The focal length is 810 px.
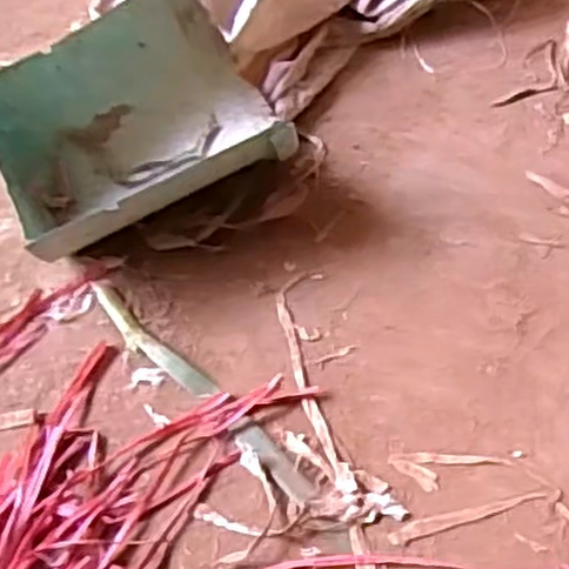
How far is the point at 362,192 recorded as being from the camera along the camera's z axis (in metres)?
1.112

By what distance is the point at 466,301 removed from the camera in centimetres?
96.6

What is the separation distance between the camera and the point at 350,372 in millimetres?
944

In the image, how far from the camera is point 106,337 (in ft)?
3.465

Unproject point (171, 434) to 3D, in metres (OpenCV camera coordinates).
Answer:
(-0.125, 0.173, 0.943)

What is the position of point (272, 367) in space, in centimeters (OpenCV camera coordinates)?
(-1.2, 10.0, 96.5)

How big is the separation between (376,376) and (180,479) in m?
0.246

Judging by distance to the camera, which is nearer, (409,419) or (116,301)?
(409,419)

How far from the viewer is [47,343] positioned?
42.26 inches

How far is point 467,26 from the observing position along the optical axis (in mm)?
1281

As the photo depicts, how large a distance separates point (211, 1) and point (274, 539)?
0.841 metres

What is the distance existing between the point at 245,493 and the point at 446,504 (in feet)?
0.717

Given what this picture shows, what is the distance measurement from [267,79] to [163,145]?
17.6 centimetres

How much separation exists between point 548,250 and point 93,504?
0.609 meters

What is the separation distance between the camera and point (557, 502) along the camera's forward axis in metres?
0.783

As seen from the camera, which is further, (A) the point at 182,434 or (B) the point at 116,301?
(B) the point at 116,301

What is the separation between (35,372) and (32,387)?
0.070ft

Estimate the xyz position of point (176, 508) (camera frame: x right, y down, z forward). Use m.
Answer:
(-0.114, 0.244, 0.885)

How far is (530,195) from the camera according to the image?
1.044 metres

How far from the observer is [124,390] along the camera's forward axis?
0.996 metres
